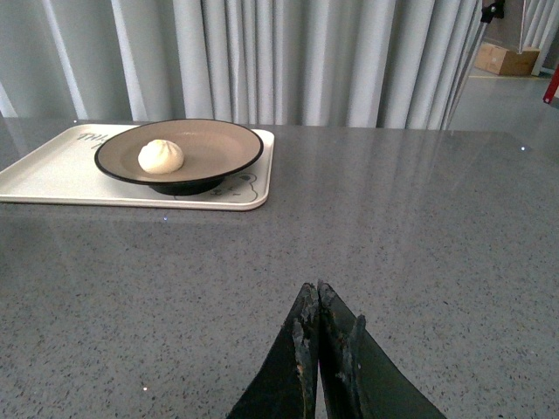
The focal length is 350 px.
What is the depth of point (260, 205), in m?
0.459
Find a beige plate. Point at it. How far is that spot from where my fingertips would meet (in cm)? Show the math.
Where the fingertips would meet: pixel (307, 291), depth: about 10.0 cm
Beige plate: pixel (218, 148), depth: about 53.8 cm
Ahead = object depth - fingertip depth = 53.8 - 10.0 = 43.8 cm
Right of the fingertips: about -10.2 cm
Down from the fingertips: about -12.3 cm
Straight-line distance = sqrt(ahead^2 + right^2 + down^2) = sqrt(43.8^2 + (-10.2)^2 + (-12.3)^2) = 46.6 cm
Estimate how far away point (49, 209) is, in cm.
43.8
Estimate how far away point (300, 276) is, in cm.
34.7
